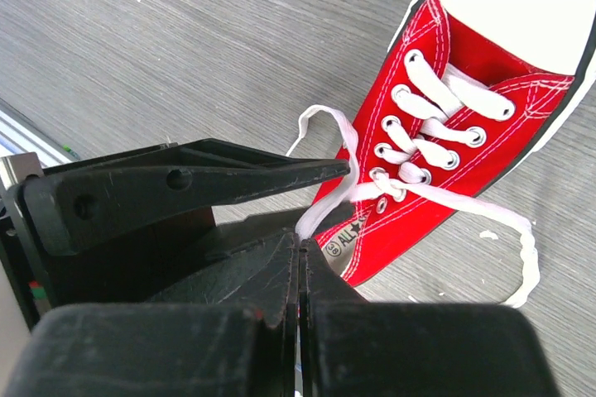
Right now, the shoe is 0.113 m from the gripper tips.
